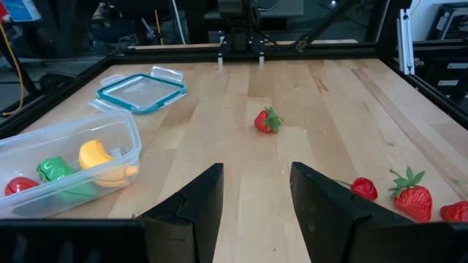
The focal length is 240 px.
In a mirrored, selfie-style preview of this shot, which way from the strawberry seen at (412, 196) is the red cherry seen at (20, 183): left or right?
right
If the red cherry seen at (20, 183) and the strawberry seen at (412, 196) traded places in a tray, with the red cherry seen at (20, 183) moving to where the strawberry seen at (412, 196) is, which way in the image would the red cherry seen at (20, 183) move, left or right?
right
